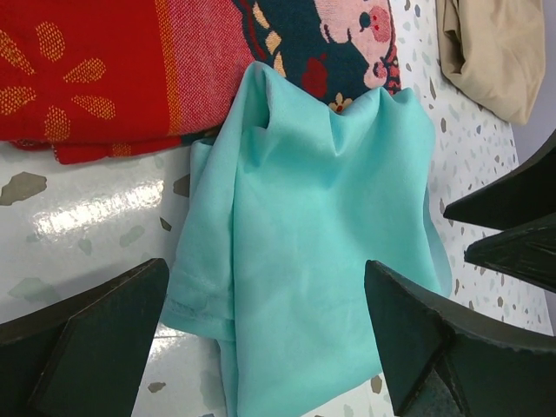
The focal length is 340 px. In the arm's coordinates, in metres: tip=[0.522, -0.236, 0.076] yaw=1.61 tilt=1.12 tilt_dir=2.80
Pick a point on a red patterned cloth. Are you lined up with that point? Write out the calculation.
Red patterned cloth: at (107, 77)
Spot straight below the gripper: (223, 266)
Error right in the picture ≈ -0.065 m
Error up in the picture ≈ 0.074 m
Picture right, in the arm's axes = (cos(yaw), sin(yaw)) = (cos(1.61), sin(1.61)) = (-0.039, 0.999)
Picture up, in the arm's axes = (-sin(yaw), cos(yaw)) = (-0.999, -0.039)
Move = error right × picture right + error up × picture up = -0.065 × (-0.039, 0.999) + 0.074 × (-0.999, -0.039) = (-0.071, -0.068) m
Goal = tip + move = (0.522, -0.236) + (-0.071, -0.068) = (0.451, -0.304) m
Length of the move = √((-0.071)² + (-0.068)²) = 0.098 m
Lined up (within 0.02 m)? 0.098 ≥ 0.02, so no
